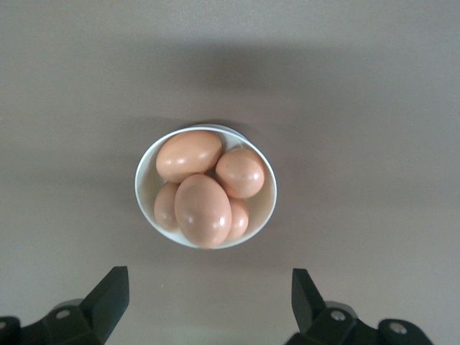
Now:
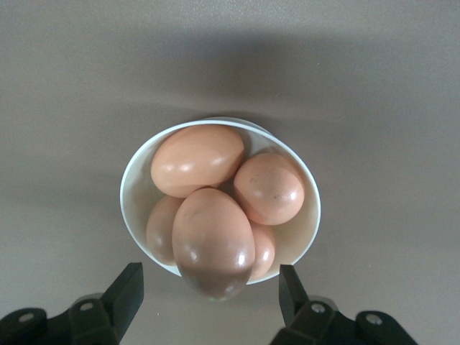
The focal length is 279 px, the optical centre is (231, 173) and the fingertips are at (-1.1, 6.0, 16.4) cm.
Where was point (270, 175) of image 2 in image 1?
[240, 162]
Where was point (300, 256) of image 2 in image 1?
[265, 220]
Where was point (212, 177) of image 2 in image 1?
[200, 166]
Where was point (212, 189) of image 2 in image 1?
[199, 175]
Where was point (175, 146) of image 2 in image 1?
[172, 147]
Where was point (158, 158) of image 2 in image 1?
[161, 155]
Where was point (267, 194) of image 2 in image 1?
[238, 175]
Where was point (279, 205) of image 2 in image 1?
[246, 183]
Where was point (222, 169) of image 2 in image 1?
[206, 160]
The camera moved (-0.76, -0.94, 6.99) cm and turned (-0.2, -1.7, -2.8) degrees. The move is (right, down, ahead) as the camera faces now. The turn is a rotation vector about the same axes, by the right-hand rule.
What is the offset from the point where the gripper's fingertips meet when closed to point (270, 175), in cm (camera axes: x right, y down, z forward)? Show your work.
Same point in image 1: (240, 162)
Lens distortion: small
Without the rotation = (240, 162) rotated by (0.2, 1.7, 2.8) degrees = (249, 162)
Parallax in x = 249 − 270 = -21 px
Pixels from centre = 249 − 231 = 18 px
Depth = (focal length × move right − pixels from centre × move ahead) ÷ parallax = (279 × (-0.76) − 18 × 6.99) ÷ (-21) = (-212.04 − 125.82) ÷ (-21) = -337.86 ÷ (-21) = 16.1 cm
Right of the camera = (x − centre x) × depth ÷ focal length = (270 − 231) × 16.1 ÷ 279 = 2.3 cm
Down from the camera = (y − centre y) × depth ÷ focal length = (175 − 173) × 16.1 ÷ 279 = 0.1 cm
From the fingertips = (right, down, depth) − fingertips = (2.3, 0.1, 16.1) − (-1.1, 6.0, 16.4) = (3.4, -5.9, -0.3) cm
Would closing now pinch that exact spot? no
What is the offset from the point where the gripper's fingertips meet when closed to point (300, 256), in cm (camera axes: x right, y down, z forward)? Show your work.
Same point in image 1: (265, 220)
Lens distortion: small
Without the rotation = (265, 220) rotated by (0.2, 1.7, 2.8) degrees = (271, 221)
Parallax in y = 221 − 256 = -35 px
Pixels from centre = 221 − 173 = 48 px
Depth = (focal length × move down − pixels from centre × move ahead) ÷ parallax = (279 × (-0.94) − 48 × 6.99) ÷ (-35) = (-262.26 − 335.52) ÷ (-35) = -597.78 ÷ (-35) = 17.1 cm
Right of the camera = (x − centre x) × depth ÷ focal length = (300 − 231) × 17.1 ÷ 279 = 4.2 cm
Down from the camera = (y − centre y) × depth ÷ focal length = (256 − 173) × 17.1 ÷ 279 = 5.1 cm
From the fingertips = (right, down, depth) − fingertips = (4.2, 5.1, 17.1) − (-1.1, 6.0, 16.4) = (5.3, -0.9, 0.7) cm
Would closing now pinch that exact spot? no
